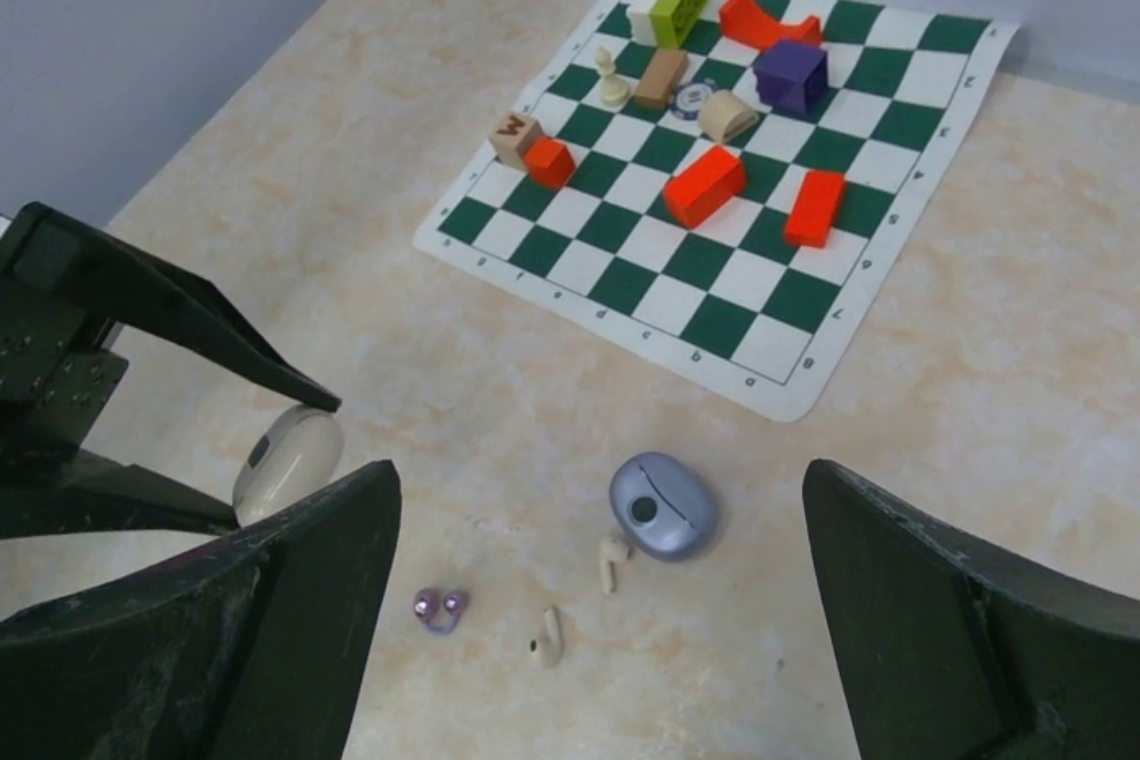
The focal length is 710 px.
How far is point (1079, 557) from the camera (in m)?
0.33
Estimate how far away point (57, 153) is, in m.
0.67
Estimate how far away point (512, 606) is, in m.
0.40
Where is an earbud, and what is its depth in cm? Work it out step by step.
Location: (546, 645)
Edges: (546, 609), (546, 668)
Size in the image = 668 - 609 = 59 px
Physical size: about 3.0 cm
Distance = focal length * physical size / size in the image = 710 * 3.0 / 59 = 36.1 cm
